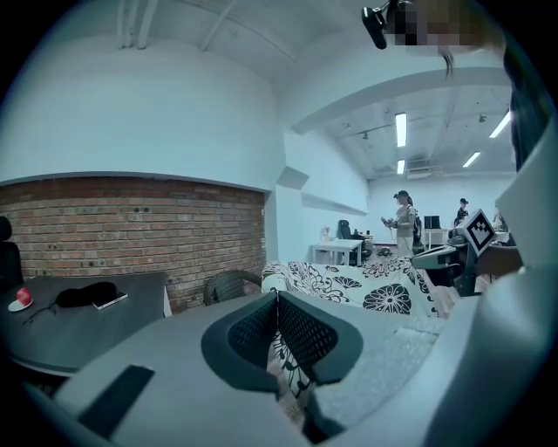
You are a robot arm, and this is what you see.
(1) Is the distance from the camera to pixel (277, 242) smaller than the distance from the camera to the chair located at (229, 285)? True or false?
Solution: False
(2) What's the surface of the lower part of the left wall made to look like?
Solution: reddish-brown brickwork
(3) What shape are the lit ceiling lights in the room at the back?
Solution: They're long, thin rectangles.
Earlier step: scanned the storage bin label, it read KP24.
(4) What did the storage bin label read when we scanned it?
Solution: The bin label read KP24.
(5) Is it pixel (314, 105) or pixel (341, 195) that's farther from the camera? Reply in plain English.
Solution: The more distant is pixel (341, 195).
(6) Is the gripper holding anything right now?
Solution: No, there's nothing visible held between its jaws.
